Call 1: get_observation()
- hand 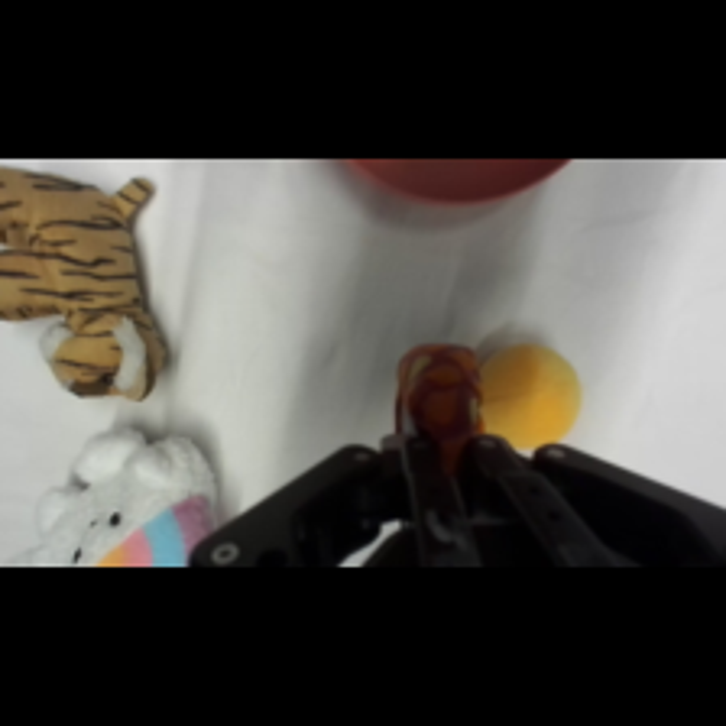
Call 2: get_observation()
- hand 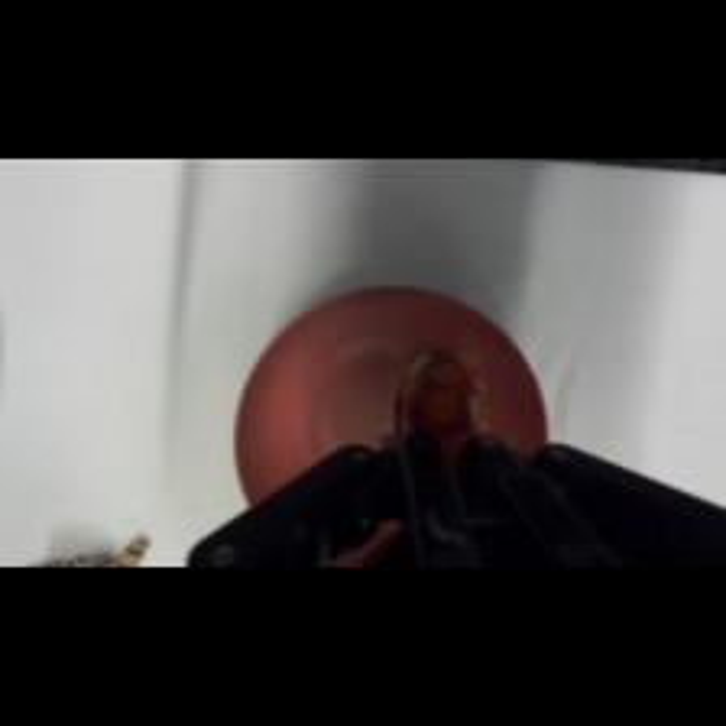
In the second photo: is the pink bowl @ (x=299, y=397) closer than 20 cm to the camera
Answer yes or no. No
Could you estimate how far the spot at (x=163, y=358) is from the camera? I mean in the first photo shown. 26.7 cm
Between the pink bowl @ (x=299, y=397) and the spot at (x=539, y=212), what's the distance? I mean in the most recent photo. 20.7 cm
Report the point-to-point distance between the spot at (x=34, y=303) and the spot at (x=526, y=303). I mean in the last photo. 33.9 cm
